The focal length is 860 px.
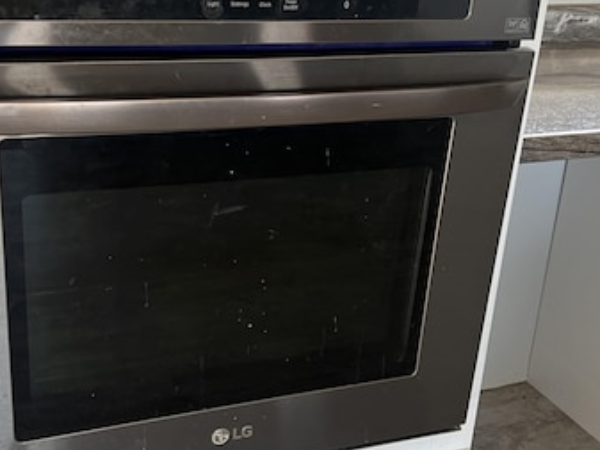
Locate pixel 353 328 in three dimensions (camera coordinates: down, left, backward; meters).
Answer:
(0.13, -0.07, -1.08)

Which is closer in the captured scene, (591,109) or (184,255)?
(184,255)

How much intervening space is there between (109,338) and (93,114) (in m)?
0.28

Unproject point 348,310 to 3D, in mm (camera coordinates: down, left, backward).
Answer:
(105, -59, -1069)

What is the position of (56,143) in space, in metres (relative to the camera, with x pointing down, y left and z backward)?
(-0.08, 0.24, -0.82)

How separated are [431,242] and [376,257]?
7cm

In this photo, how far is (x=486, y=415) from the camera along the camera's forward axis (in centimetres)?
201

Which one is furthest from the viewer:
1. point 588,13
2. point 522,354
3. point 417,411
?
point 522,354

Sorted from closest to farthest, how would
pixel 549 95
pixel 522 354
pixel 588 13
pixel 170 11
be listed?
pixel 170 11
pixel 549 95
pixel 588 13
pixel 522 354

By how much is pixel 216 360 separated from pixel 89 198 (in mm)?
271

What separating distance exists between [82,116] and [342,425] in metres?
0.55

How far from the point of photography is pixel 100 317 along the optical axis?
93 centimetres

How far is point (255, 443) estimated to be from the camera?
1.08 metres

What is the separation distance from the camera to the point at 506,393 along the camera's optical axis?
209 centimetres

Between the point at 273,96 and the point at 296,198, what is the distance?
137mm

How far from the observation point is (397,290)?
1.08 meters

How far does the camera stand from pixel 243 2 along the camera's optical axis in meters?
0.84

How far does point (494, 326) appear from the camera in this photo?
2022 mm

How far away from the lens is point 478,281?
1.11 meters

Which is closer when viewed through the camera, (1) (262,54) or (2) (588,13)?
(1) (262,54)

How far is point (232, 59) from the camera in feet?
2.81

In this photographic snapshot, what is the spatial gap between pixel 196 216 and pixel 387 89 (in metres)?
0.24

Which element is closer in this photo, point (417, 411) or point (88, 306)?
point (88, 306)
